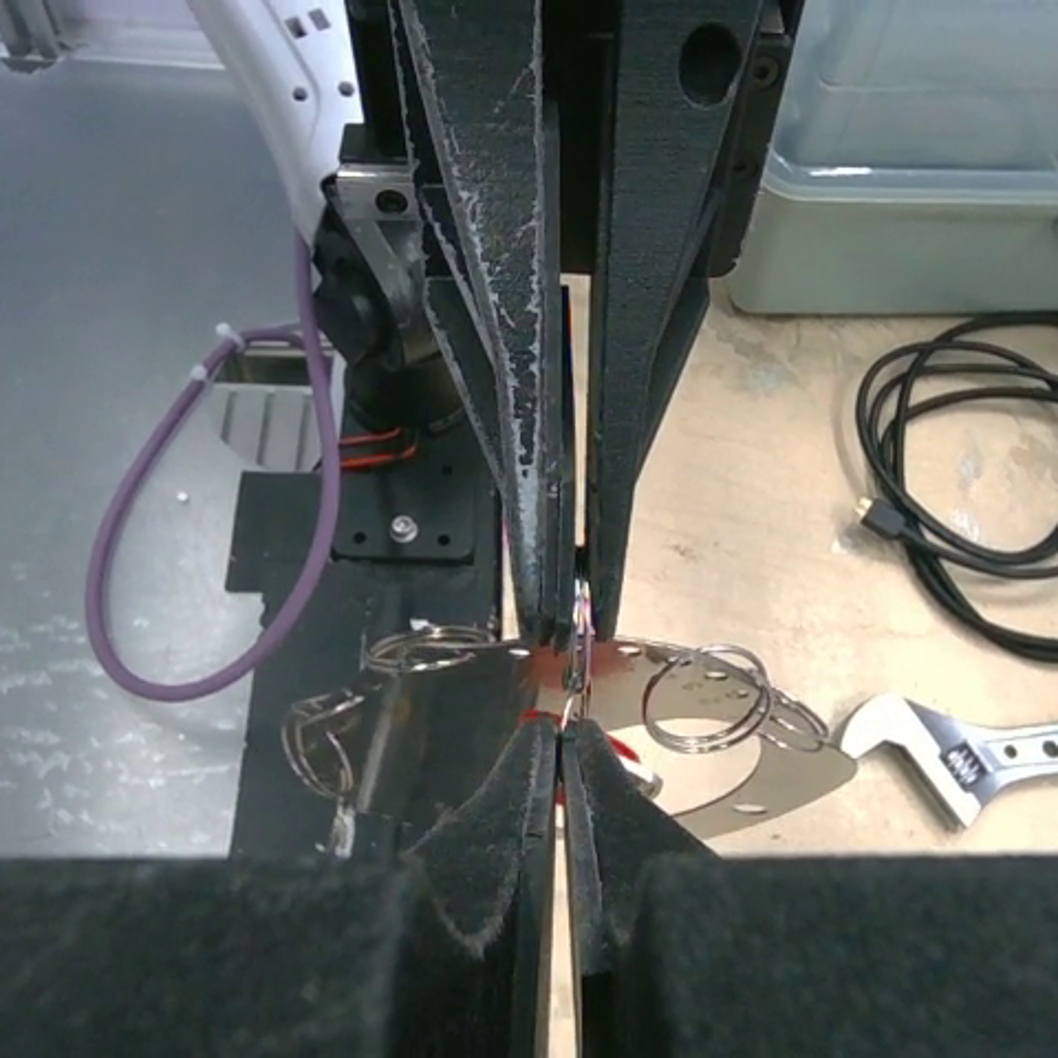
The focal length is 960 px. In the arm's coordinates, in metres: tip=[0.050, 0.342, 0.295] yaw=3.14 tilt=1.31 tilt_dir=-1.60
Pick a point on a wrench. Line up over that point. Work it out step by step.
Wrench: pixel (973, 761)
Where the gripper would land: (502, 925)
Error right in the picture ≈ 0.213 m
Error up in the picture ≈ 0.071 m
Picture right, in the arm's axes = (cos(yaw), sin(yaw)) = (cos(3.14), sin(3.14)) = (-1.000, 0.002)
Picture up, in the arm's axes = (-sin(yaw), cos(yaw)) = (-0.002, -1.000)
Move = error right · picture right + error up · picture up = 0.213 · (-1.000, 0.002) + 0.071 · (-0.002, -1.000) = (-0.213, -0.071) m
New position = tip + move = (0.050, 0.342) + (-0.213, -0.071) = (-0.163, 0.271) m
Length of the move = √((-0.213)² + (-0.071)²) = 0.225 m
Lined up to begin with (within 0.02 m)? 0.225 ≥ 0.02, so no
